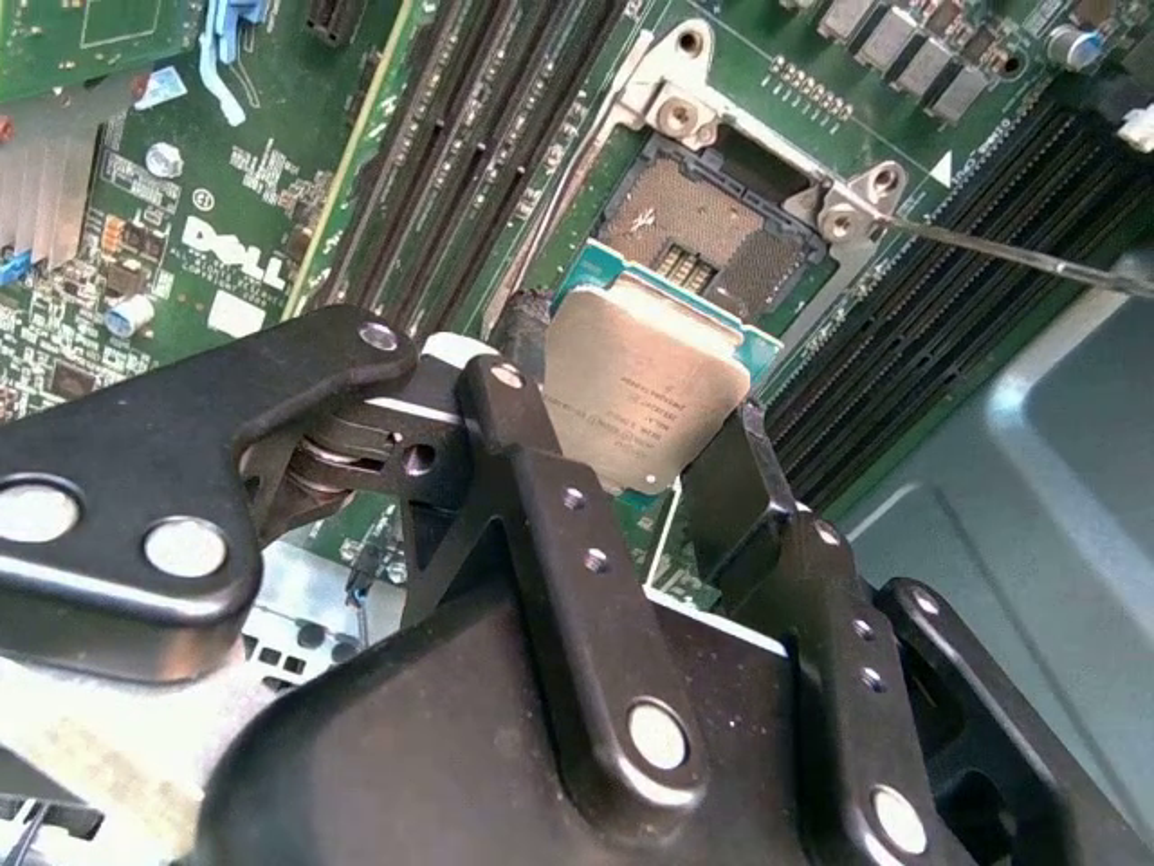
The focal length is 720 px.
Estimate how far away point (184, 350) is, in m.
0.197
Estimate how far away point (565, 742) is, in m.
0.061
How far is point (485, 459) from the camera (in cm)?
9.4
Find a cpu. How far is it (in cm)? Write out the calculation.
Position in the image: (648, 383)
Opposite edges: (546, 332), (719, 428)
Span in pixels = sqrt((719 - 546)^2 + (428 - 332)^2) = 198 px
Physical span: about 4.2 cm
Depth = focal length * physical span / span in pixels = 720 * 4.2 / 198 = 15.3 cm
